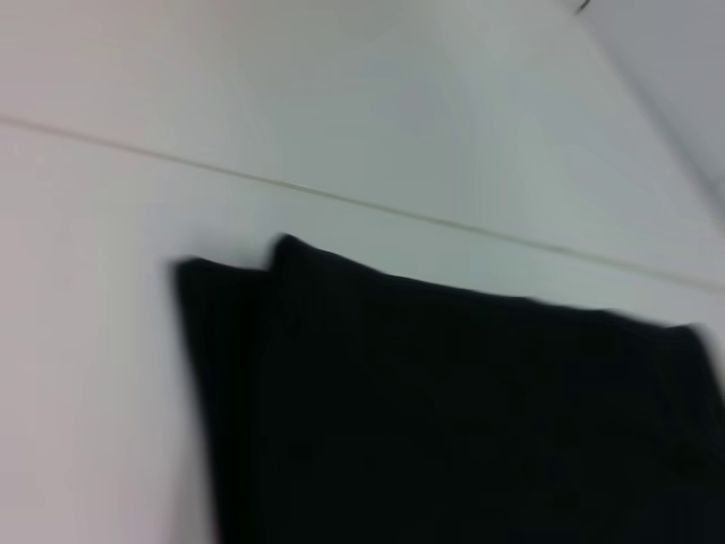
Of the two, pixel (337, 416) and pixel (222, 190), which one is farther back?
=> Pixel (222, 190)
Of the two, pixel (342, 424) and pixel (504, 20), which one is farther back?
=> Pixel (504, 20)
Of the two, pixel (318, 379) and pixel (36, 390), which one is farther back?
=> Pixel (318, 379)
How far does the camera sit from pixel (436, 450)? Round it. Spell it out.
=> Thirty-six centimetres
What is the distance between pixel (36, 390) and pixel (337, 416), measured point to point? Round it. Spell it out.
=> Thirteen centimetres
